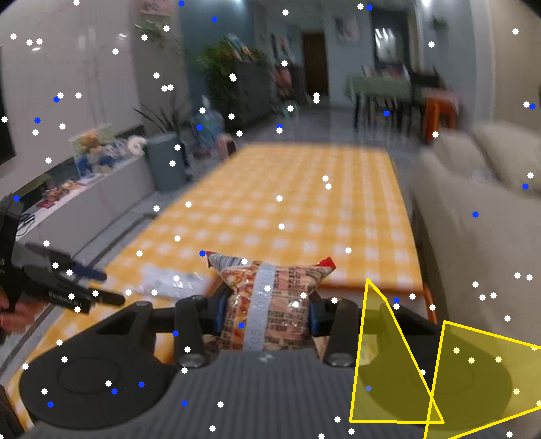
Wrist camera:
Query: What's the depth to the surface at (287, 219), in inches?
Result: Approximately 21.3 inches
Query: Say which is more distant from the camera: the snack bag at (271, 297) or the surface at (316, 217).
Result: The surface at (316, 217)
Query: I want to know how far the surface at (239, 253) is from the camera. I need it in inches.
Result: Approximately 18.1 inches
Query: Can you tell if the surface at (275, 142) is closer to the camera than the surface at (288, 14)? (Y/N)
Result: Y
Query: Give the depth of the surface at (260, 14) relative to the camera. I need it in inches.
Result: Approximately 142.2 inches
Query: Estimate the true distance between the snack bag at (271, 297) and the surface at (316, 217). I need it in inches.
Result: Approximately 17.5 inches
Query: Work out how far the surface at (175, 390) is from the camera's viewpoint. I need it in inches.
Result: Approximately 1.8 inches
